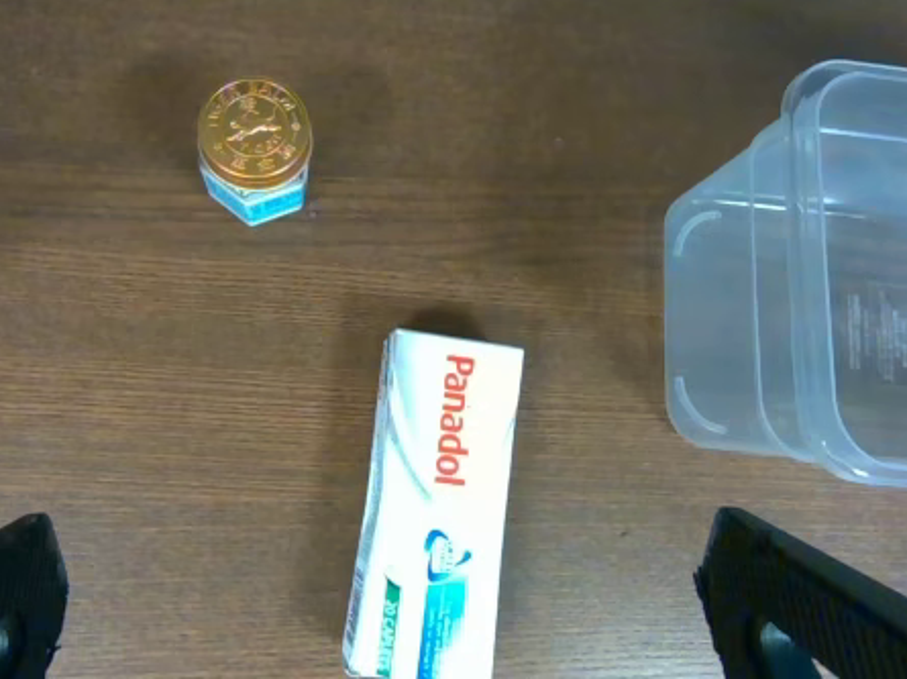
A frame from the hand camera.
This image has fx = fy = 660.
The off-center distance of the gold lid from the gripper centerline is 2 inches to the left.
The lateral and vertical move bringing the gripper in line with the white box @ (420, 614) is 0 inches to the right and 5 inches down.
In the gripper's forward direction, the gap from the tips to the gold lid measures 7 inches.
